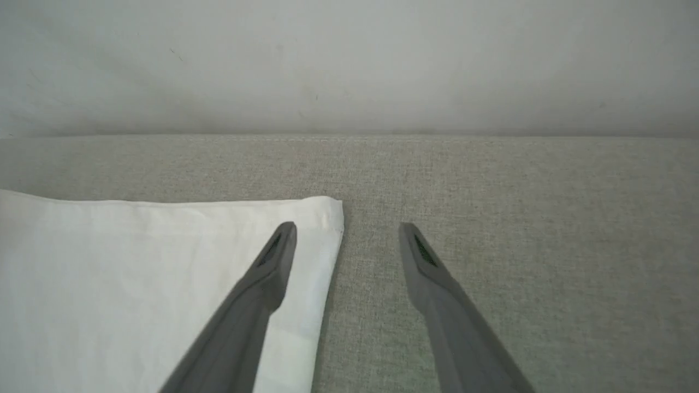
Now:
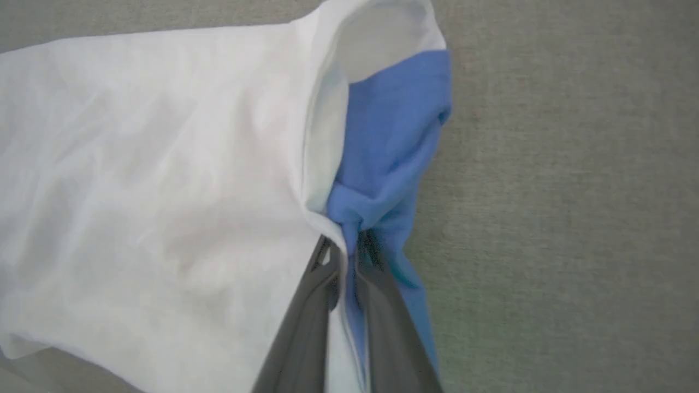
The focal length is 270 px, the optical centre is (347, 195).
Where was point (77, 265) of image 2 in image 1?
out of view
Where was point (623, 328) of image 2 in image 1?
out of view
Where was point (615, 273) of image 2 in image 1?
out of view
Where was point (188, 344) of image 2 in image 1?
out of view
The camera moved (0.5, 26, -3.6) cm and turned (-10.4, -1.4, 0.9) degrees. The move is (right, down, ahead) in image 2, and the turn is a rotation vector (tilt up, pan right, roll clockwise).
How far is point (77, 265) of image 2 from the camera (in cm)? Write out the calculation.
In image 1: out of view, so can't triangulate
Depth by eye ≈ 16.0 cm
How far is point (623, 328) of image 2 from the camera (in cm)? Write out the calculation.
In image 1: out of view, so can't triangulate
Depth by eye ≈ 10.4 cm
